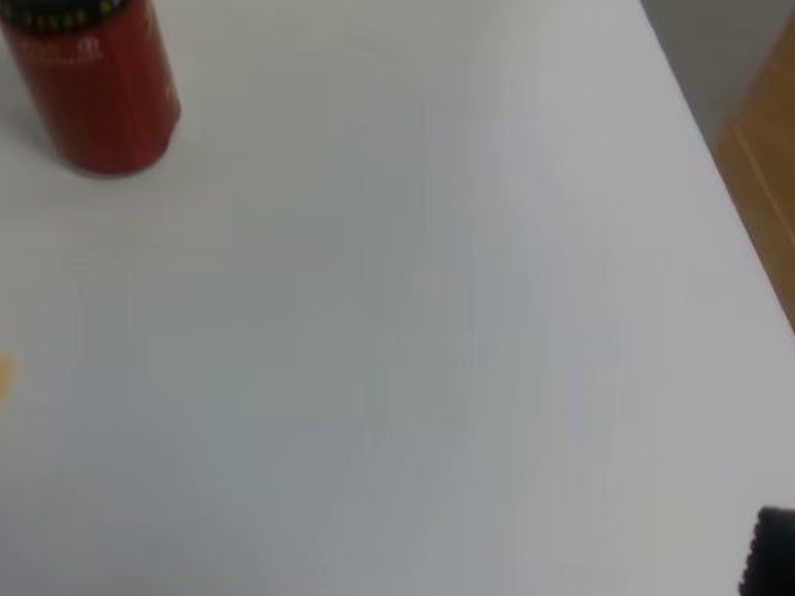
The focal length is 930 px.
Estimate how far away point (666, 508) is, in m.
0.391
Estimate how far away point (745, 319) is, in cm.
43.2
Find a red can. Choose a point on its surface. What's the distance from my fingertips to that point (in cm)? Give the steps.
Where the fingertips would meet: pixel (365, 576), depth ~ 12.0 cm
Red can: pixel (84, 35), depth ~ 37.8 cm
Ahead = object depth - fingertip depth = 37.8 - 12.0 = 25.8 cm
Right of the fingertips ~ -10.8 cm
Down from the fingertips ~ -15.5 cm
Total distance = sqrt(ahead**2 + right**2 + down**2) = sqrt(25.8**2 + (-10.8)**2 + (-15.5)**2) = 32.0 cm
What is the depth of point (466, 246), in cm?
44.9
